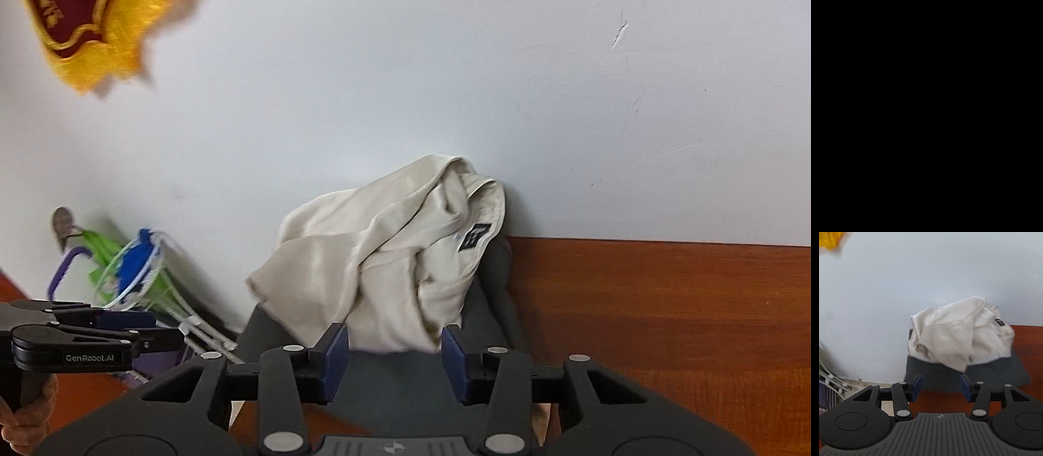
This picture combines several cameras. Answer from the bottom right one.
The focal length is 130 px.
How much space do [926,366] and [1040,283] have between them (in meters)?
0.49

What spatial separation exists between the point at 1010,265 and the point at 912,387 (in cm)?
41.4

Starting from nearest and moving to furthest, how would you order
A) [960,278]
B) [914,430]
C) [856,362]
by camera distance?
[914,430] → [960,278] → [856,362]

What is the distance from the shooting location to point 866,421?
51mm

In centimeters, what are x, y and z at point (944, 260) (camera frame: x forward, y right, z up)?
(30.5, 3.4, 23.5)

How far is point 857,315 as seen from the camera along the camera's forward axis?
1.568 ft

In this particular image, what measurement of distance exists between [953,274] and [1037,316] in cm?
41.5

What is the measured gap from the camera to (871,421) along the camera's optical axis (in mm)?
51

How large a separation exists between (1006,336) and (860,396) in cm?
33.7

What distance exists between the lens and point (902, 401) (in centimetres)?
7.4

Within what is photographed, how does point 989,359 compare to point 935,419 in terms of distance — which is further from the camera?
point 989,359

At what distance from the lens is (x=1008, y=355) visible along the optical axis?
285 millimetres

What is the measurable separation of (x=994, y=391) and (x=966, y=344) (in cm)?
24.0

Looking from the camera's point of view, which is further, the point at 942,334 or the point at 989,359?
the point at 942,334

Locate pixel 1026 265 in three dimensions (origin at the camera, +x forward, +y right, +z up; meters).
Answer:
(0.264, 0.293, 0.252)

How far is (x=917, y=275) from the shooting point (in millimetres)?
349

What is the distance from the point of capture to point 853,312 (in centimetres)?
46.5

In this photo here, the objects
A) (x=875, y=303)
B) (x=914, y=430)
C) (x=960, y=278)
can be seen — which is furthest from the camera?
(x=875, y=303)

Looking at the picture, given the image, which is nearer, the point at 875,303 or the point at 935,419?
the point at 935,419

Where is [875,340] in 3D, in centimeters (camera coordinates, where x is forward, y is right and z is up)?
(60.5, -27.5, 1.7)

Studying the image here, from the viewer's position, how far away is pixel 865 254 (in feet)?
0.92

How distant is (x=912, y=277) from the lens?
35.6 centimetres

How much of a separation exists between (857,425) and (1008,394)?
9.4 centimetres
